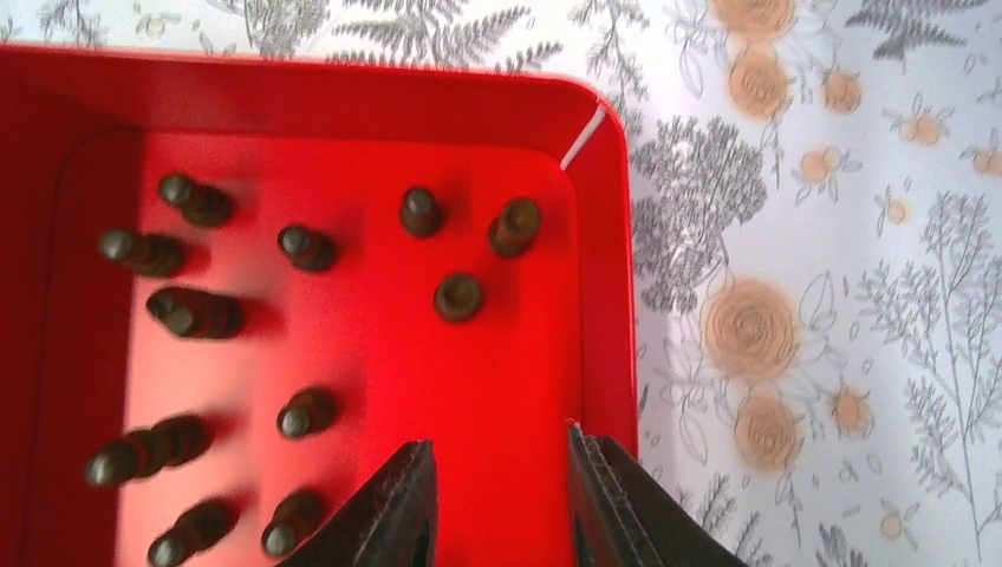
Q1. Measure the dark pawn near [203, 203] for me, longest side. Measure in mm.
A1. 25

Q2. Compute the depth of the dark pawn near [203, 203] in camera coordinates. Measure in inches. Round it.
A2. 7

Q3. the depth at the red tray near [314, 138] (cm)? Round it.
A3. 19

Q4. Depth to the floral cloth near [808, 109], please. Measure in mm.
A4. 219

